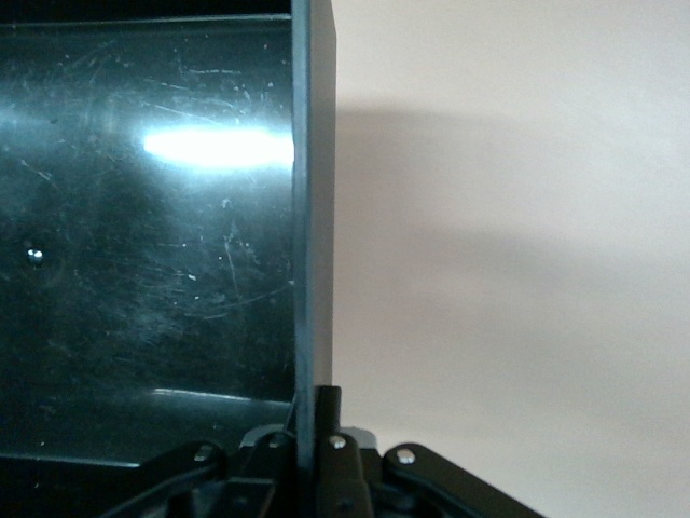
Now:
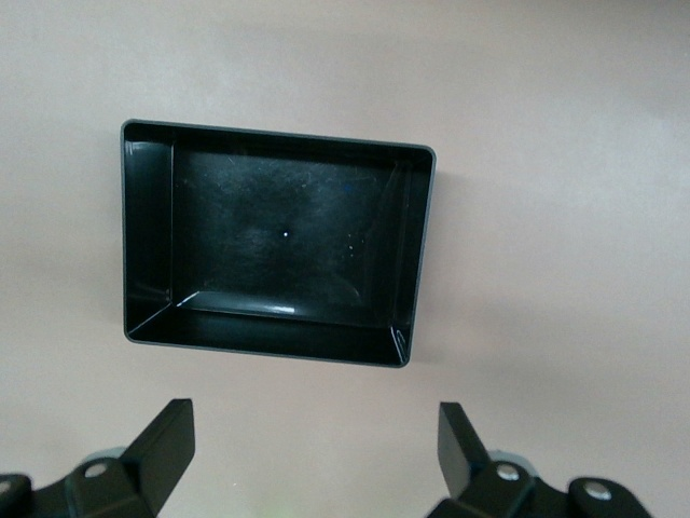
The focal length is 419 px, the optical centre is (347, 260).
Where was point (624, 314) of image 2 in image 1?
out of view
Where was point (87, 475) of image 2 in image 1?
on the gripper
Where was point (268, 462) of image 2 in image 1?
out of view
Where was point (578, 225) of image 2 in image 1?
out of view
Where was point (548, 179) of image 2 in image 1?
out of view
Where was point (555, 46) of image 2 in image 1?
out of view
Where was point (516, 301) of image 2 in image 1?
[645, 373]
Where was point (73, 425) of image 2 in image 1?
out of view
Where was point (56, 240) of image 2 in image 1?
out of view
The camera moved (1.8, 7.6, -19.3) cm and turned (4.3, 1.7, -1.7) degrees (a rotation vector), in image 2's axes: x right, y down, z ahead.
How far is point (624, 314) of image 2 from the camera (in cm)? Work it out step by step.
Same point in image 1: out of view, so can't triangulate
Estimated depth ~ 54.2 cm
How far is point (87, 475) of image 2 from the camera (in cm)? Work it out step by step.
Same point in image 1: it moves with the camera, so can't triangulate
Estimated depth ~ 10.3 cm
